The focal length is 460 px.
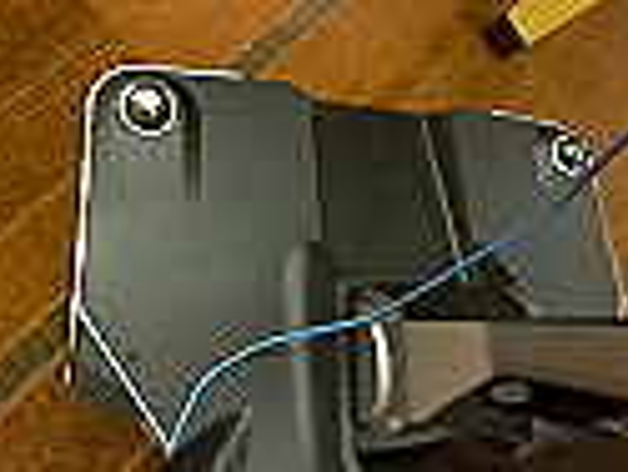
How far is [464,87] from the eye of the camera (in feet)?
3.154

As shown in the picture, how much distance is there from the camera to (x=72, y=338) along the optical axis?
0.381m

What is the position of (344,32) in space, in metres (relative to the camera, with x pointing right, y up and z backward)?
(0.058, 0.393, -0.880)

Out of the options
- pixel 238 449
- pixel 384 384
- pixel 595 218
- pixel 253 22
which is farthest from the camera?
pixel 253 22

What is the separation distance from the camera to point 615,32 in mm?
1109

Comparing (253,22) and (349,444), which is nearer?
(349,444)

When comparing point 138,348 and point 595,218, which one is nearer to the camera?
point 138,348

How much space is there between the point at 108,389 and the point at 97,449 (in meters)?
0.341

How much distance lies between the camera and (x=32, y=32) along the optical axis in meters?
0.703

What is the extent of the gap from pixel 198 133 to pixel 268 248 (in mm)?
137

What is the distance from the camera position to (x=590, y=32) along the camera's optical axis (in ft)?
3.569

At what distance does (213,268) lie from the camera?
0.424 metres

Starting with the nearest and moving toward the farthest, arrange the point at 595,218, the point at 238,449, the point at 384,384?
the point at 238,449, the point at 384,384, the point at 595,218

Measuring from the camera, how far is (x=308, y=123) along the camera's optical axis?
0.500 m

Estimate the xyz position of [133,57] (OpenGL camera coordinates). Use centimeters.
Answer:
(-29.6, 29.3, -74.4)

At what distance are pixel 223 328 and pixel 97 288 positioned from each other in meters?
0.113

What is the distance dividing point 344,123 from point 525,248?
0.897 feet

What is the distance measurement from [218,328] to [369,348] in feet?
0.445

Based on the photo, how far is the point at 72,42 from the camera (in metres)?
0.720

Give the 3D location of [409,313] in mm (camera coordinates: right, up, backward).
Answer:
(90, -74, -431)

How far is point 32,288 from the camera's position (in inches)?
25.91

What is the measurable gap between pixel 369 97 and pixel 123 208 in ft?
1.976

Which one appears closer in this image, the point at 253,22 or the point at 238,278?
the point at 238,278
